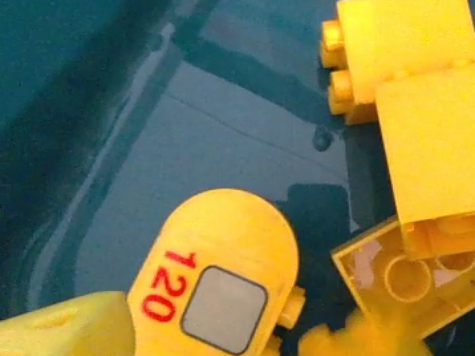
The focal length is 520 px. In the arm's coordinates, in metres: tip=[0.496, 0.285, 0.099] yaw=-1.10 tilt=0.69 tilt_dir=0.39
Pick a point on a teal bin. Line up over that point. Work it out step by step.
Teal bin: at (125, 68)
Spot straight below the gripper: (309, 293)
Gap right in the image ≈ -0.060 m
Gap up in the image ≈ 0.070 m
Image right, in the arm's axes = (cos(yaw), sin(yaw)) = (cos(-1.10), sin(-1.10)) = (0.454, -0.891)
Image up, in the arm's axes = (-sin(yaw), cos(yaw)) = (0.891, 0.454)
Move = gap right * image right + gap up * image up = -0.060 * (0.454, -0.891) + 0.070 * (0.891, 0.454) = (0.035, 0.085) m
Goal = tip + move = (0.496, 0.285) + (0.035, 0.085) = (0.531, 0.370) m
Length of the move = sqrt(0.035^2 + 0.085^2) = 0.092 m
Lined up already (within 0.02 m)? 0.092 >= 0.02, so no
